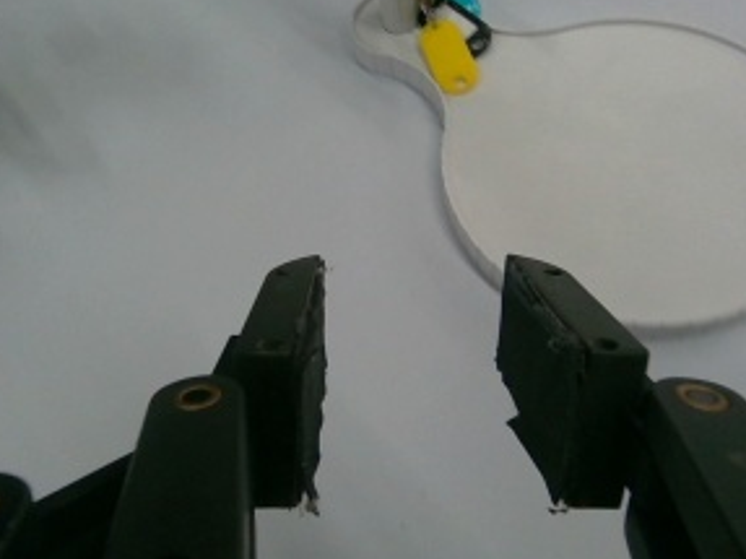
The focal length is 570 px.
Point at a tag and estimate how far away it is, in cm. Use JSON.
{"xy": [445, 55], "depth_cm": 29.3}
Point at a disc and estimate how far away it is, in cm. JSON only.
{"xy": [651, 170], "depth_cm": 25.6}
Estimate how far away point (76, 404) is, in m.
0.262
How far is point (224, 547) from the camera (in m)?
0.050
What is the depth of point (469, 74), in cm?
29.2
